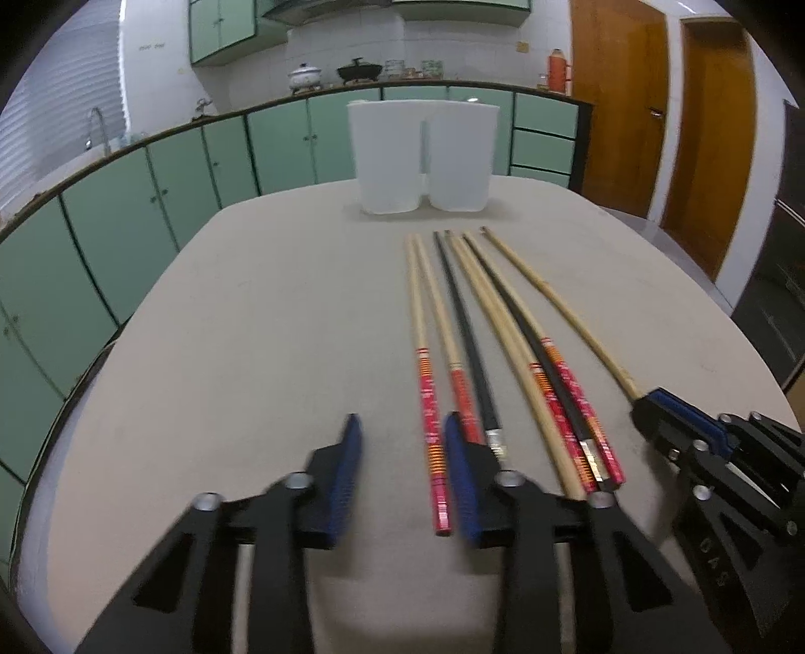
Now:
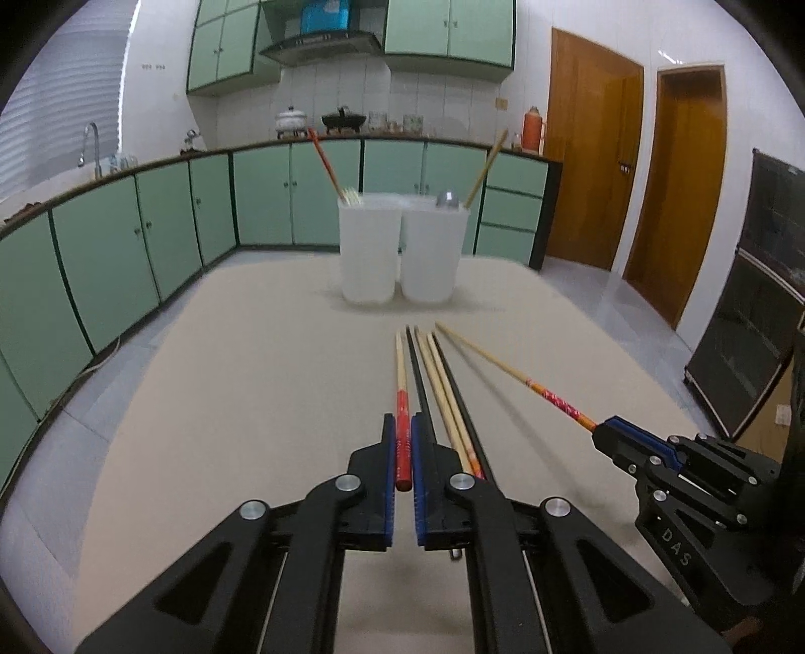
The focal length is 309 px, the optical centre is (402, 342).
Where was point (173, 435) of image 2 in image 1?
[153, 366]
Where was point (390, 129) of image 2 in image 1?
[408, 75]
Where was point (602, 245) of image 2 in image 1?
[637, 195]
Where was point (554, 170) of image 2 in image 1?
[584, 111]
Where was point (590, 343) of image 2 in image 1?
[647, 260]
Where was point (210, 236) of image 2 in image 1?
[230, 195]
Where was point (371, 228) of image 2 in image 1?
[388, 127]
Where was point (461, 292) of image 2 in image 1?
[496, 204]
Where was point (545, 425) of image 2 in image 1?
[615, 338]
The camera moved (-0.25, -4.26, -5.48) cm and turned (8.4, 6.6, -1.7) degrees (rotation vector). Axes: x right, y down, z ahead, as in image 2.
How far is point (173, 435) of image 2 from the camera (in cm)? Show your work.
In image 1: (153, 366)
Lens distortion: too large to triangulate
Depth by eye ≈ 19.0 cm
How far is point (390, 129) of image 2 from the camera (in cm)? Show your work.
In image 1: (408, 75)
Lens distortion: too large to triangulate
Depth by eye ≈ 158.3 cm
